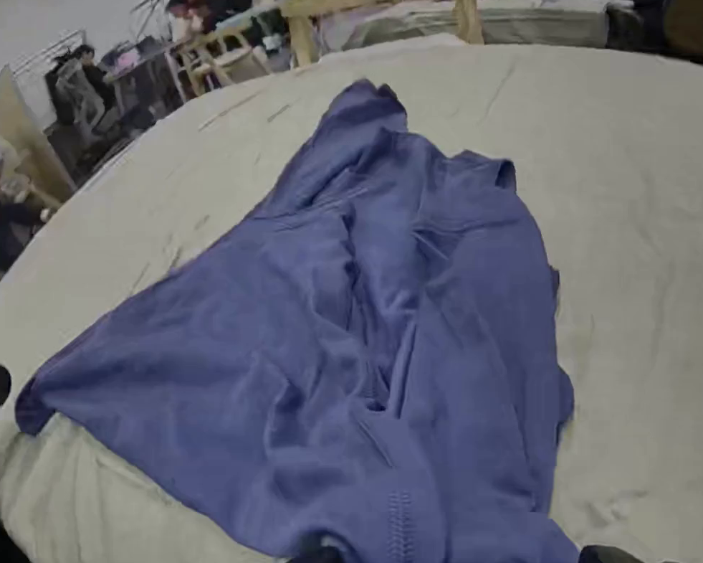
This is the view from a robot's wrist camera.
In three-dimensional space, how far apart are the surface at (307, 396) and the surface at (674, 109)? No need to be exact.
roughly 62 centimetres
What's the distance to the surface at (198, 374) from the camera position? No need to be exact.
roughly 28 centimetres
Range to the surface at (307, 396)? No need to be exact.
roughly 23 centimetres
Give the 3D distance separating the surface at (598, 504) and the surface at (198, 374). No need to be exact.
roughly 26 centimetres
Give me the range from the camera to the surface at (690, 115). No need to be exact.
roughly 42 centimetres
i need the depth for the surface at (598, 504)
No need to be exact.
roughly 14 centimetres
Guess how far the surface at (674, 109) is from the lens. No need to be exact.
roughly 44 centimetres
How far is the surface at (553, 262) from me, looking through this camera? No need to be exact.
roughly 26 centimetres
